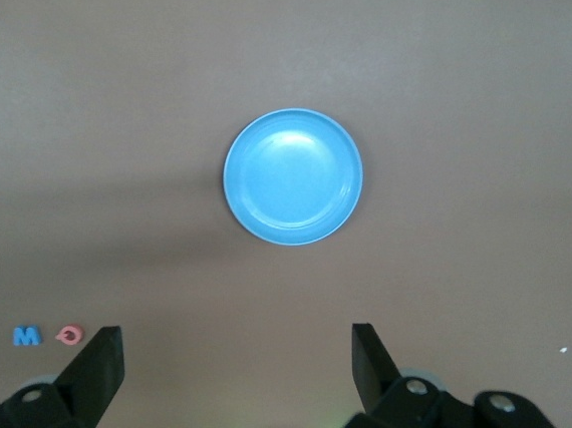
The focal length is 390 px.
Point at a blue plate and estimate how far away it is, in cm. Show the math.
Location: (293, 176)
Endpoints: (243, 226), (342, 127)
Size in the image = √((342 - 243)² + (226 - 127)²) = 140 px
Actual size ≈ 19.9 cm
Depth = focal length · actual size / size in the image = 390 · 19.9 / 140 = 55.4 cm
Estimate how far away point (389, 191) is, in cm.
58.2
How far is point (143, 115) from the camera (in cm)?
56.0
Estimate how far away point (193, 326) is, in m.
0.62
